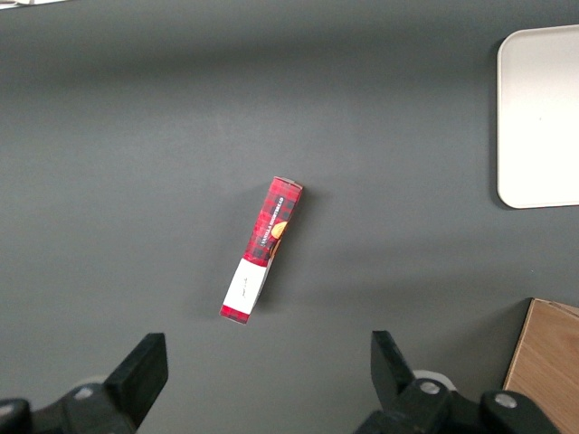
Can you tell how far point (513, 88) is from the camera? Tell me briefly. About 52.4 centimeters from the camera.
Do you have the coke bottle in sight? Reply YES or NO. NO
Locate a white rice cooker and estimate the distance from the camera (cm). I can't answer that: there isn't a white rice cooker in the photo.
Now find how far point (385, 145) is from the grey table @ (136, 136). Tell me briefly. About 38.9 centimeters.
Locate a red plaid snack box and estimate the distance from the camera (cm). (261, 250), 48.4 centimeters
